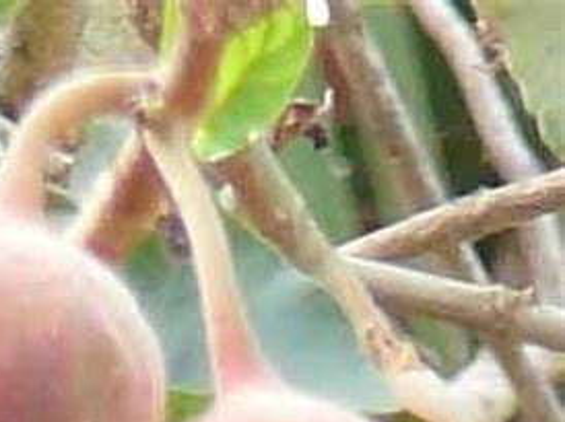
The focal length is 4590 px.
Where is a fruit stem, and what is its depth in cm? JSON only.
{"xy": [209, 260], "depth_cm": 42.1}
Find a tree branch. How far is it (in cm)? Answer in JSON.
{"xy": [351, 293], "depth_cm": 48.9}
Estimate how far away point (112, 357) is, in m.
0.396
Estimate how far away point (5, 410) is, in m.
0.389
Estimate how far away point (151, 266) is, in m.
0.481
